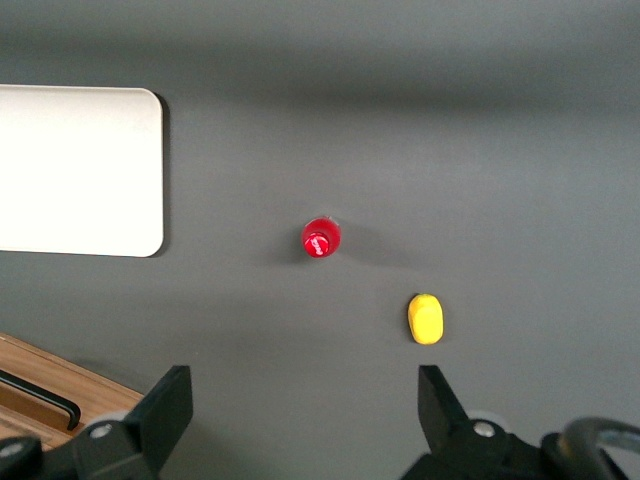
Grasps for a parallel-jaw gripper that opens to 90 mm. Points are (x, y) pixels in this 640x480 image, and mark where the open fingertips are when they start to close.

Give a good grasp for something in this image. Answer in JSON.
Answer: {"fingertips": [[401, 316], [444, 315]]}

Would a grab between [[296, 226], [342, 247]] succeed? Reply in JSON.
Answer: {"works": true}

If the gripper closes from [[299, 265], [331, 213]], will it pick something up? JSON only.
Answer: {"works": true}

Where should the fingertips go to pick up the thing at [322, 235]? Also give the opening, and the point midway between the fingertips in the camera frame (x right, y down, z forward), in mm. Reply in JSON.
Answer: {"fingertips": [[292, 251], [342, 228]], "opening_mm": 65, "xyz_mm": [-9, 0, 460]}

